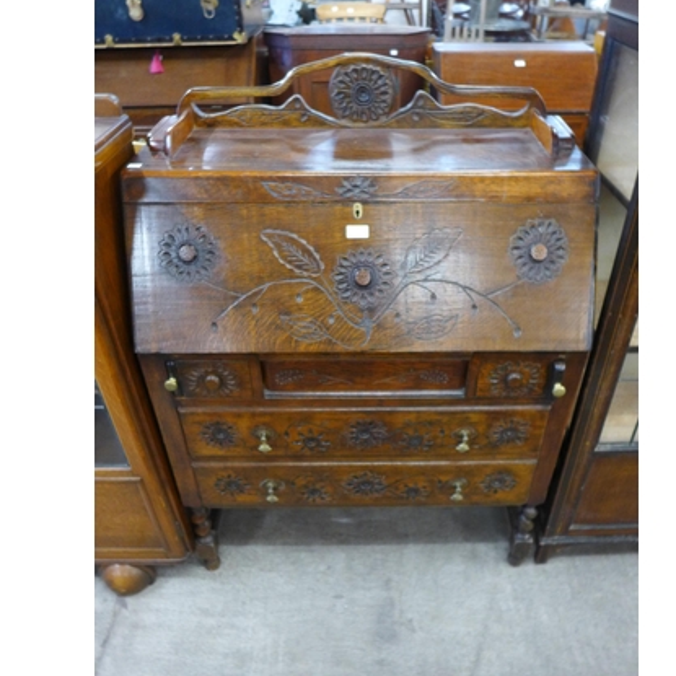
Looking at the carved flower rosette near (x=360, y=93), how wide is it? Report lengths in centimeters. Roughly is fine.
11 centimeters
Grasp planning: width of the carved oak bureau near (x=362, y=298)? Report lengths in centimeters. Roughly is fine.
84 centimeters
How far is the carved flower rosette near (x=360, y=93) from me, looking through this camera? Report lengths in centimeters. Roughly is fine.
156 centimeters
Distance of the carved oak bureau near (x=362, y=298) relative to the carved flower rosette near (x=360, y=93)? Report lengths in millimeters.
446 millimeters
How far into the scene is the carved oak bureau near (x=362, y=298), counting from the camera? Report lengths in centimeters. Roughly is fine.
142 centimeters
